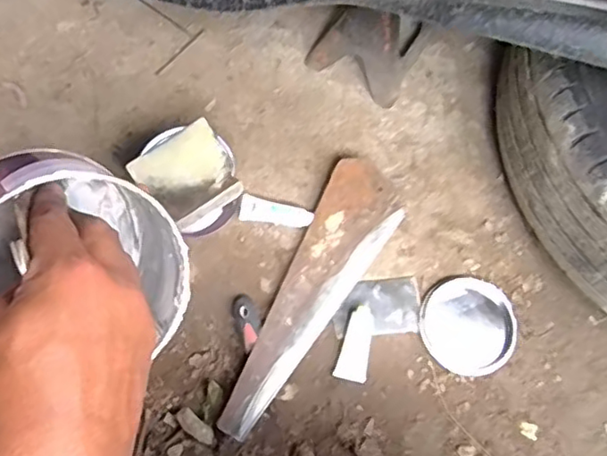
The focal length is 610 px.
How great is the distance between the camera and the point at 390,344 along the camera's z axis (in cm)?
78.0

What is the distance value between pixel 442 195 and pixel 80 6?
2.098 ft

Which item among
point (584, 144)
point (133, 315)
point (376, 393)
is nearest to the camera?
point (133, 315)

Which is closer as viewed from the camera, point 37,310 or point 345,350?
point 37,310

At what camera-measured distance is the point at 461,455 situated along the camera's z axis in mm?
759

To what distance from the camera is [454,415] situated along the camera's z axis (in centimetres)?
76.9

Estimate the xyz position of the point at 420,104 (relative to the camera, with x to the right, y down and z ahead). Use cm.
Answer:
(17.4, -18.4, 92.3)

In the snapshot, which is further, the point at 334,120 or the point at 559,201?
the point at 334,120

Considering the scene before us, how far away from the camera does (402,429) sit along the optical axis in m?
0.757

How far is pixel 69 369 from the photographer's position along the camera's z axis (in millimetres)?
245

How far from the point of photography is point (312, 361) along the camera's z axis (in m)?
0.777

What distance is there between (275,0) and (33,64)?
1.948 feet

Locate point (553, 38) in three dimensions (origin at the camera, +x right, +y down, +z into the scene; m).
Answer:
(0.197, -0.149, 0.493)

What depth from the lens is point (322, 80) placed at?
3.028ft

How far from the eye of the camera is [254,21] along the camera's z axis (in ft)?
3.146

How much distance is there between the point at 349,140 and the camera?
88.3 cm

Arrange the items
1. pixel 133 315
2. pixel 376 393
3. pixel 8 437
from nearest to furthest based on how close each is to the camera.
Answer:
pixel 8 437 < pixel 133 315 < pixel 376 393

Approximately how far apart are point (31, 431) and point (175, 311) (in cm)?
12.1

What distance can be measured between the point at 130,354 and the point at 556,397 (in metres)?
0.668

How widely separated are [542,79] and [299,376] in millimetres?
454

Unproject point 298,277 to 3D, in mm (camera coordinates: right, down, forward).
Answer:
(-7, 64, 793)

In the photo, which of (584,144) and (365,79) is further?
(365,79)

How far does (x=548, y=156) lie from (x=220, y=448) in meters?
0.526
